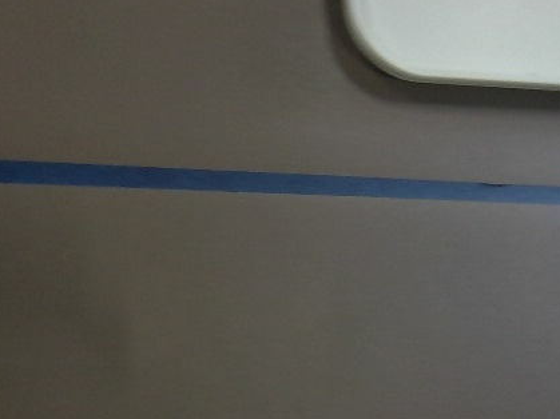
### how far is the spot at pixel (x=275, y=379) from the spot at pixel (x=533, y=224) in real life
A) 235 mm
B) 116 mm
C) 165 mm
C

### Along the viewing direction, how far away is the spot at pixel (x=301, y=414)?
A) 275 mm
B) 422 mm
A

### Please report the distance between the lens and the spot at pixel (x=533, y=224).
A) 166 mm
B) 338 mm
B

